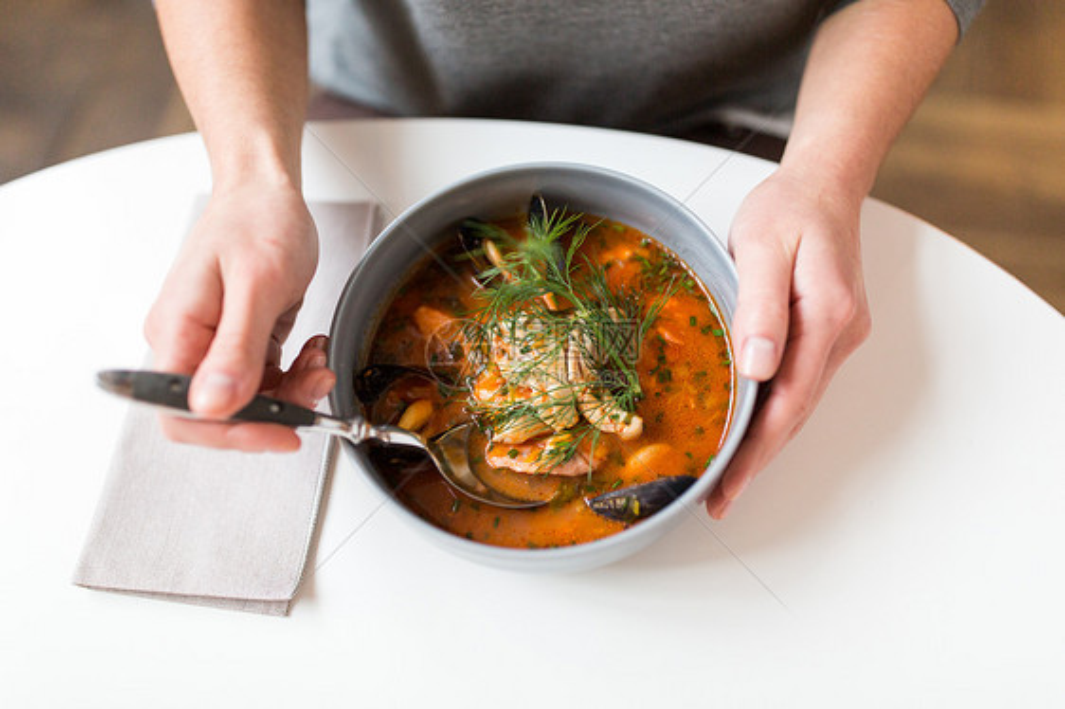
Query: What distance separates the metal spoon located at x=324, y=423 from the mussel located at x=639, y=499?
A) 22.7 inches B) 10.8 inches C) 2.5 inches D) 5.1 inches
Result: D)
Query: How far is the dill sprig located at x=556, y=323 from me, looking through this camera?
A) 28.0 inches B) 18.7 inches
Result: B)
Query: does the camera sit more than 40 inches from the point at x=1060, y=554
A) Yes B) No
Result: B)
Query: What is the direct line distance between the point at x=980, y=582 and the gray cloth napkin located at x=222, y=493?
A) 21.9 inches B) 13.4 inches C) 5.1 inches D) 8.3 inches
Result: B)
